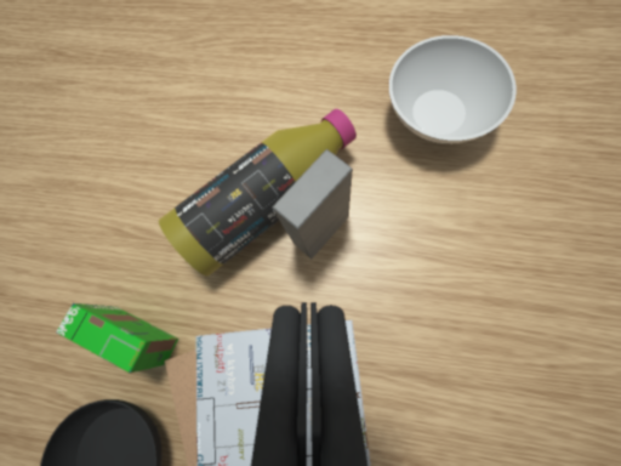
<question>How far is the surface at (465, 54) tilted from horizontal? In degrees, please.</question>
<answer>63°</answer>
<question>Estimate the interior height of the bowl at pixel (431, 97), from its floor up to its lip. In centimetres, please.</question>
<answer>3.5 cm</answer>
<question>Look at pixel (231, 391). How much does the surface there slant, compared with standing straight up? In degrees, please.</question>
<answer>90°</answer>
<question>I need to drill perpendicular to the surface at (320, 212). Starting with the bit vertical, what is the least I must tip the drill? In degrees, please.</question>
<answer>89°</answer>
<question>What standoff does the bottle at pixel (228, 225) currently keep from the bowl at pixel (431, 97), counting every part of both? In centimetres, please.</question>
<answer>3.6 cm</answer>
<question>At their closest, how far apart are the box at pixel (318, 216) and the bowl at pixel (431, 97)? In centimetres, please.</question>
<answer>7.8 cm</answer>
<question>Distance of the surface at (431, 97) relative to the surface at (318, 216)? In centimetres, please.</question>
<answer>18.3 cm</answer>
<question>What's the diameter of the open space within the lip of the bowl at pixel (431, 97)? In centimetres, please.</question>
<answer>9.3 cm</answer>
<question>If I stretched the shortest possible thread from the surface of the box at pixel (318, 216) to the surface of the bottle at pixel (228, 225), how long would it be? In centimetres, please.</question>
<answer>0.9 cm</answer>
